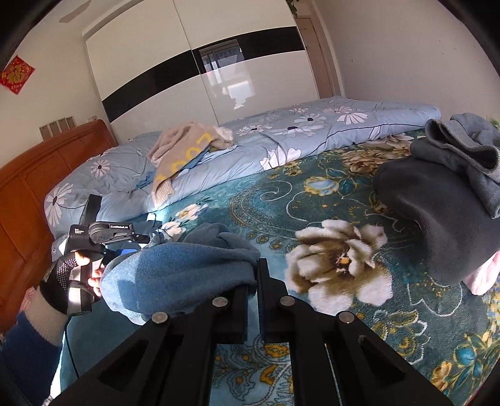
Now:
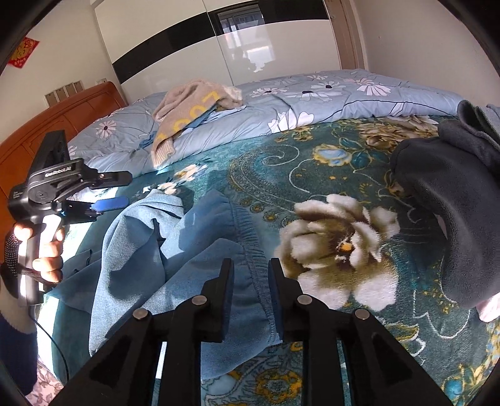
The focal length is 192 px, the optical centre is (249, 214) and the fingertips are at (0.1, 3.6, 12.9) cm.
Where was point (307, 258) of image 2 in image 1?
[313, 274]
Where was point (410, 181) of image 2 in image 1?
[390, 198]
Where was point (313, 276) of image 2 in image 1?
[321, 288]
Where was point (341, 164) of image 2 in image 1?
[330, 193]
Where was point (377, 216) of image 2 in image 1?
[367, 232]
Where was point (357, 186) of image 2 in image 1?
[347, 210]
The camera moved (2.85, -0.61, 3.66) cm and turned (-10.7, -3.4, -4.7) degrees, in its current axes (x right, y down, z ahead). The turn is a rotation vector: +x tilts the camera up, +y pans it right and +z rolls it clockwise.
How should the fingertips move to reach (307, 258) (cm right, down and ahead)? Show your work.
Match in image 1: (313, 274)
Lens distortion: too large to triangulate
Depth ≈ 19.8 cm
Right of the camera ≈ 6.3 cm
Down from the camera ≈ 4.7 cm
From the fingertips = (right, down, depth) - fingertips = (6.3, 4.7, 19.8) - (0.1, 3.6, 12.9) = (6.2, 1.1, 6.9) cm
Is that point where the fingertips would close? no
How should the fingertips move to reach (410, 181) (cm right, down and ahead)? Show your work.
Match in image 1: (390, 198)
Lens distortion: too large to triangulate
Depth ≈ 14.5 cm
Right of the camera ≈ 16.9 cm
Down from the camera ≈ -3.5 cm
From the fingertips = (right, down, depth) - fingertips = (16.9, -3.5, 14.5) - (0.1, 3.6, 12.9) = (16.8, -7.1, 1.6) cm
Is that point where the fingertips would close? no
